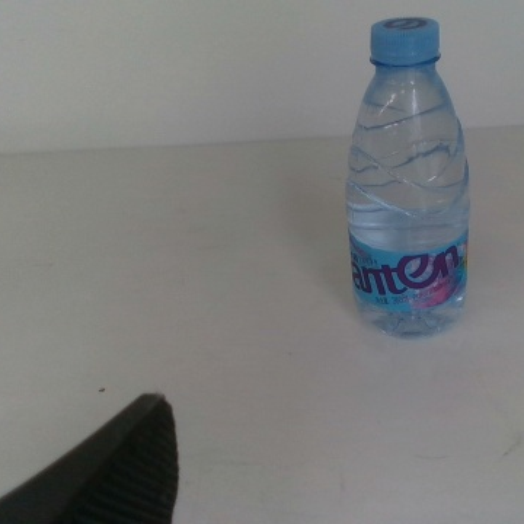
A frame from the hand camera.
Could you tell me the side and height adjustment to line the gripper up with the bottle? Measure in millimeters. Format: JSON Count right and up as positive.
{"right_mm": 30, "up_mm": 6}

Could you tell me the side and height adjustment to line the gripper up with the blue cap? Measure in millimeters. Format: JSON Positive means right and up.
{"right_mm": 26, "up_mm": 63}

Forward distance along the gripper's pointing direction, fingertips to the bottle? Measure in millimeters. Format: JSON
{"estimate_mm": 205}

